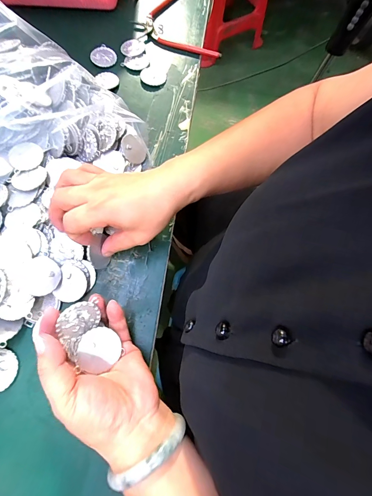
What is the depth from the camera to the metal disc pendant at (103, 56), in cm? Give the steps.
Edges: (89, 56), (117, 56)
True span across the view: about 4.2 cm
Span in the image = 117 - 89 = 28 px
Focal length: about 280 px
Depth = focal length * true span / span in the image = 280 * 4.2 / 28 = 42.0 cm
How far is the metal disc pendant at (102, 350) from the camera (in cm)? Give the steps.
Edges: (98, 326), (98, 374)
True span across the view: about 4.3 cm
Span in the image = 374 - 326 = 48 px
Depth = focal length * true span / span in the image = 280 * 4.3 / 48 = 25.1 cm
